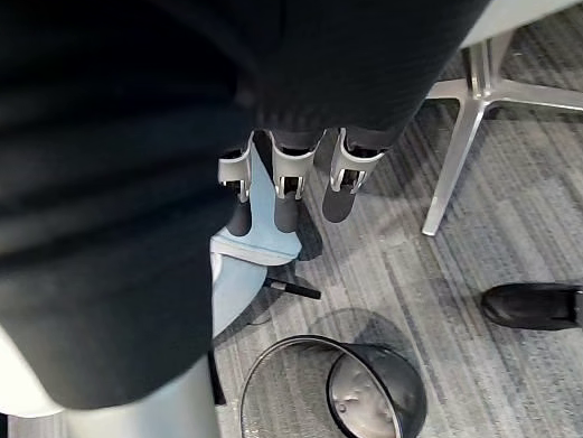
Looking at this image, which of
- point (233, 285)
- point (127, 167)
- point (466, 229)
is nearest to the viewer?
point (127, 167)

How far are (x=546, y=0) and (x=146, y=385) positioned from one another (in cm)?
10.8

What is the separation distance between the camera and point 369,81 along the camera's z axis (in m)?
0.07

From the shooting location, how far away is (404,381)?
0.56m

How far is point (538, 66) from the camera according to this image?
0.58 meters

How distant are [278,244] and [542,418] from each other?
1.485ft

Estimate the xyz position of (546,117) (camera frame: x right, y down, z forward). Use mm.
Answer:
(392, -155, 567)

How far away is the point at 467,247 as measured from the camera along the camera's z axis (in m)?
0.58

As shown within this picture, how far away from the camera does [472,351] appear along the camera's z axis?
546mm

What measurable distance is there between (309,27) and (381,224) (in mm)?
636

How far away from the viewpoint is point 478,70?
0.53 m

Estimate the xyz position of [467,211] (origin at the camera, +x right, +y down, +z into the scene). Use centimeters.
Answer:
(29.3, -1.1, 59.6)

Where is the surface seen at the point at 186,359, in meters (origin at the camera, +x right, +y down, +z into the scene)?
(-0.020, 0.027, 0.062)

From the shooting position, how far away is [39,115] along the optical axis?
41 mm

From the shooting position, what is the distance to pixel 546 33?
58.5 centimetres

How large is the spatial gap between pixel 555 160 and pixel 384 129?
0.59 meters

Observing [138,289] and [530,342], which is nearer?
[138,289]

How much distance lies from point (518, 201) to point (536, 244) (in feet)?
0.24

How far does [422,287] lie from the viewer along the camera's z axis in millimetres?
603

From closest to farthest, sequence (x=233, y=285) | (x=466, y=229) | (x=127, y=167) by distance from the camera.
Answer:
(x=127, y=167) → (x=233, y=285) → (x=466, y=229)

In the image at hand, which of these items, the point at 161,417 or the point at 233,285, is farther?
the point at 233,285

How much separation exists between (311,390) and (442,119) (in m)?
0.56
